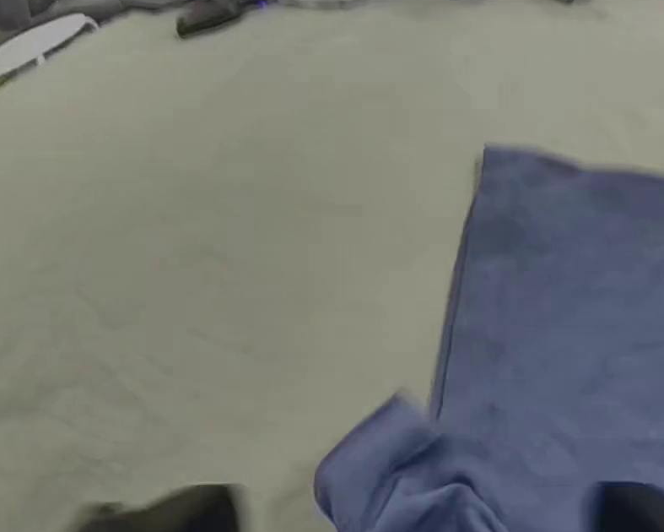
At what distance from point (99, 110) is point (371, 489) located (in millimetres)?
433

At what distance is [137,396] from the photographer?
0.198 metres

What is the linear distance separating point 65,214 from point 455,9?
0.466m

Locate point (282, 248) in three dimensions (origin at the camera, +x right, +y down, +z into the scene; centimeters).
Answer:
(-2.6, -0.9, 24.9)

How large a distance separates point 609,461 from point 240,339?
6.36 inches

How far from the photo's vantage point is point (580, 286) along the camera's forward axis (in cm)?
20.5

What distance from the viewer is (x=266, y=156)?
1.027 ft

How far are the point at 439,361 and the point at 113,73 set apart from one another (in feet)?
1.649

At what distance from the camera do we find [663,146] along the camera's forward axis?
275mm

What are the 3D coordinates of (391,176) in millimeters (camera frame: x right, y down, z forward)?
(35, -54, 280)

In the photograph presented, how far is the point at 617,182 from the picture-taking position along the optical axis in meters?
0.253

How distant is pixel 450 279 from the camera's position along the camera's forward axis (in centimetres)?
22.0

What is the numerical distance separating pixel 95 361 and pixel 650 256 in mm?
285

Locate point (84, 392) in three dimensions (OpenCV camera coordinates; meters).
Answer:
(-0.117, 0.057, 0.202)

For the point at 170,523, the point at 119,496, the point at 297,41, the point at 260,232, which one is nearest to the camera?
the point at 170,523

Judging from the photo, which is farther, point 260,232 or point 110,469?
point 260,232

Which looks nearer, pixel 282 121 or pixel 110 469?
pixel 110 469

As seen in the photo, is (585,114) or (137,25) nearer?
(585,114)

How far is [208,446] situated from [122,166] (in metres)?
0.237

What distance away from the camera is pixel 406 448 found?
13.8cm

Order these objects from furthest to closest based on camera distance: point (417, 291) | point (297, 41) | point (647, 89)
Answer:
1. point (297, 41)
2. point (647, 89)
3. point (417, 291)

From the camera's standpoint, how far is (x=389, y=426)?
0.464ft

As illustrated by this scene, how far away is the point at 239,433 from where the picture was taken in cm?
18.0
